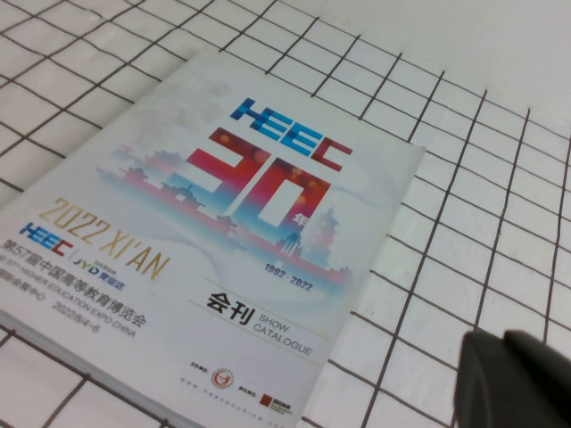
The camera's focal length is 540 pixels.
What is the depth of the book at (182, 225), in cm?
35.1
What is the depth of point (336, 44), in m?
0.561
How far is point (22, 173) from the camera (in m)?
0.363
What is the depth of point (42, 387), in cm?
28.1
